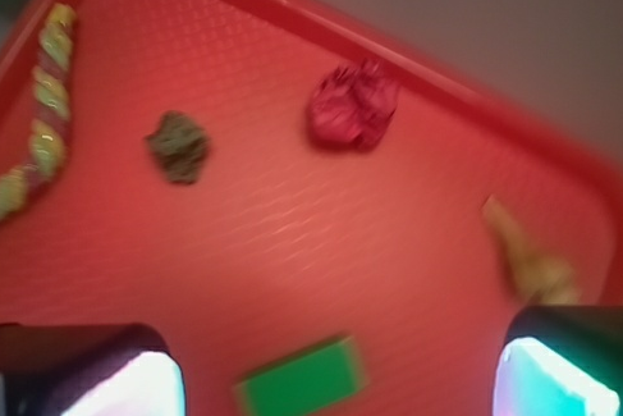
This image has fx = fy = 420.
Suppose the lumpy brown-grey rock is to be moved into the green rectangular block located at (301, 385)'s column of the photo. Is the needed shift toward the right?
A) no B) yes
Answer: B) yes
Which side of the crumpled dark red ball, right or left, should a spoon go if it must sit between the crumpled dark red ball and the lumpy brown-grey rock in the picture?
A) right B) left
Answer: B) left
